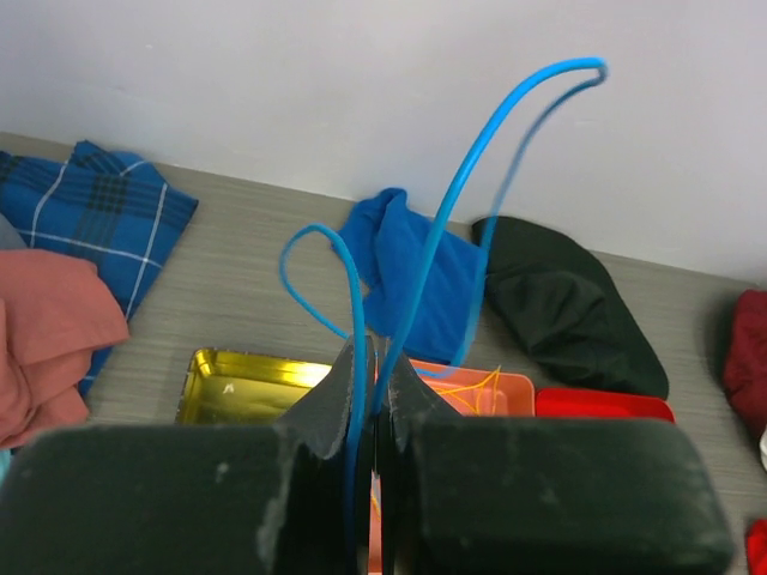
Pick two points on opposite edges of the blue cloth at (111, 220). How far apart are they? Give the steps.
Actual size ≈ 17.4 cm
Edge pixels: (25, 157), (165, 260)
Size in pixels = sqrt((165 - 25)^2 + (260 - 157)^2) = 174 px
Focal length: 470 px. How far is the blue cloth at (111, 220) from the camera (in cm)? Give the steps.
Distance = focal length * actual size / size in pixels = 470 * 17.4 / 174 = 47.0 cm
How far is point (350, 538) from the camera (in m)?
0.067
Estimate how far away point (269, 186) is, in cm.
60.2
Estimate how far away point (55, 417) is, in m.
0.416
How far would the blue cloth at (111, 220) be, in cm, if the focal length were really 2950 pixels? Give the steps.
Distance = focal length * actual size / size in pixels = 2950 * 17.4 / 174 = 295.0 cm
